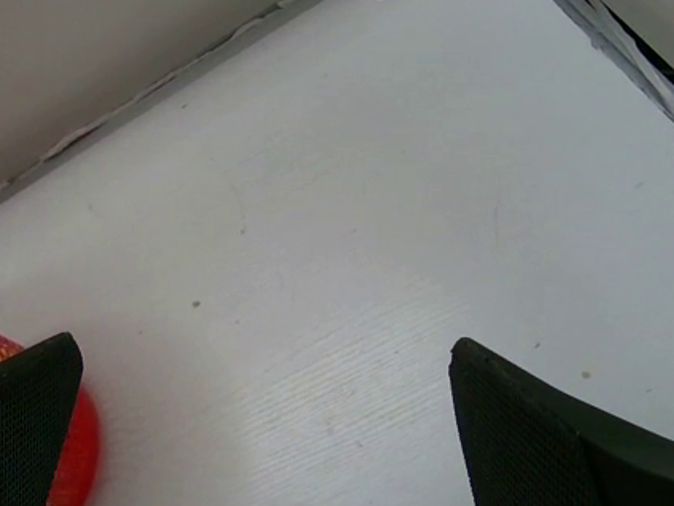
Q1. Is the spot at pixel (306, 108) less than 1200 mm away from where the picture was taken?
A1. yes

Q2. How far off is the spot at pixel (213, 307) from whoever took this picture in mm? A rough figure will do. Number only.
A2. 515

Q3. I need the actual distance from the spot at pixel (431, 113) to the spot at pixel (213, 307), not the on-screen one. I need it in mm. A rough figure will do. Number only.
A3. 244

